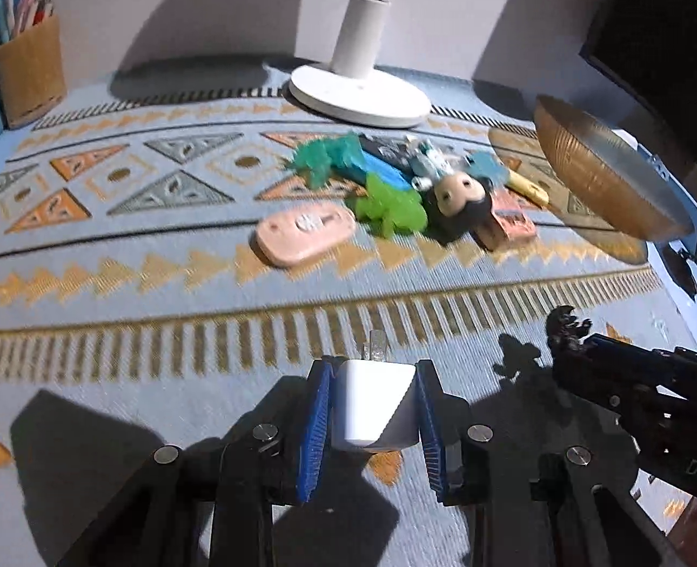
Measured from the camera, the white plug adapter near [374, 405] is 10 centimeters away.
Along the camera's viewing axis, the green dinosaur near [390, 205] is 19 centimeters out.
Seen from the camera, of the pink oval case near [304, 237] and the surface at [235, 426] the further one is the pink oval case near [304, 237].
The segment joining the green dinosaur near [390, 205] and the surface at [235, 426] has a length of 15 centimeters.
